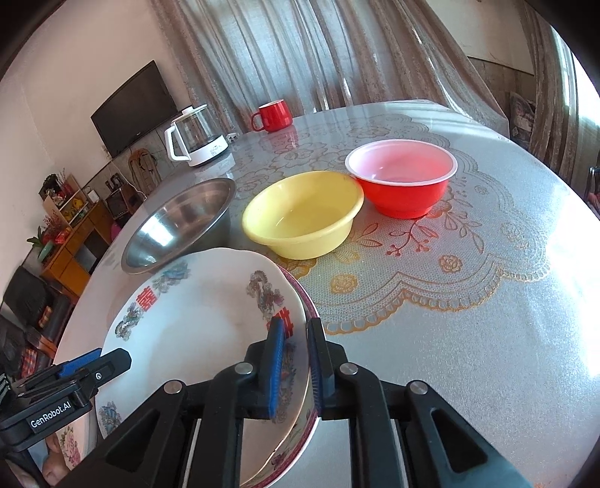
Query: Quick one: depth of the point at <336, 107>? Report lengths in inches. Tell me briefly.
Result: The estimated depth of the point at <336, 107> from the camera is 57.7 in.
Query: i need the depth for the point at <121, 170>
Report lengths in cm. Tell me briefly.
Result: From where the picture was taken, the point at <121, 170> is about 180.3 cm away.
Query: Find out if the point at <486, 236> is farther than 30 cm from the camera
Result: No.
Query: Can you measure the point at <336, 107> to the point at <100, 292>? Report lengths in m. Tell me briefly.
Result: The point at <336, 107> and the point at <100, 292> sit about 1.829 m from each other.
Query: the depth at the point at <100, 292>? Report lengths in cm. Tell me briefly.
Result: Along the camera's viewing axis, the point at <100, 292> is 30.7 cm out.
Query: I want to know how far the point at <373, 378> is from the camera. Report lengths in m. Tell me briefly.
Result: The depth of the point at <373, 378> is 0.068 m.
